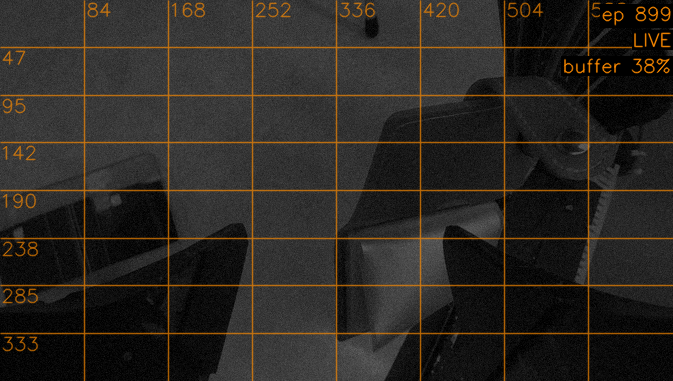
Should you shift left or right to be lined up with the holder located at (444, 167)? right
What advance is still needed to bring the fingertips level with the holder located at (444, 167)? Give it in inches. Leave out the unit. 0.8
